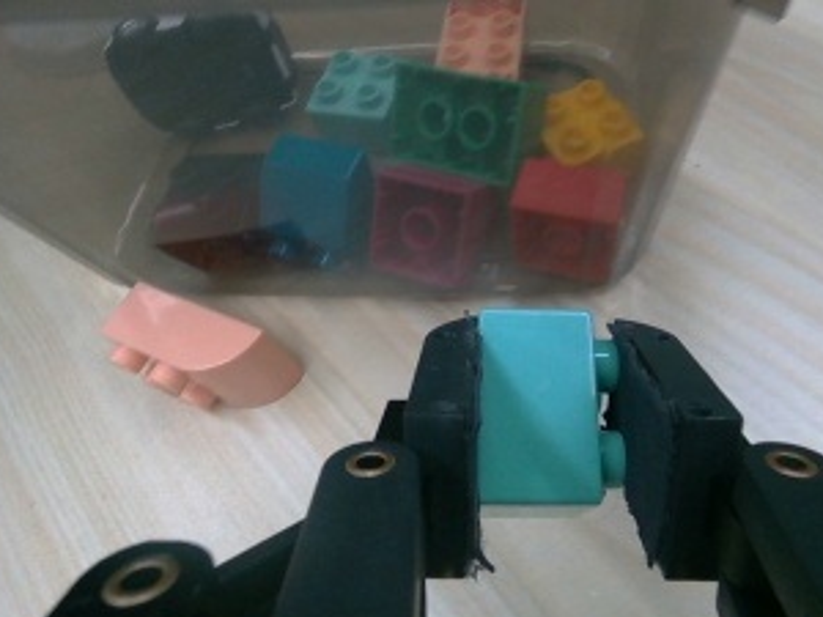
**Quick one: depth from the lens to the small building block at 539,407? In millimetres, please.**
Close to 94 millimetres.

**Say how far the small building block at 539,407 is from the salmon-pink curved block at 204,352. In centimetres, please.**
About 11.5 centimetres.

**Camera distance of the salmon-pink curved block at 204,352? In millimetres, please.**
I'd say 167 millimetres.

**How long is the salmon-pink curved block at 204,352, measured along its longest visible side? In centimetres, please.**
It comes to about 5.5 centimetres.

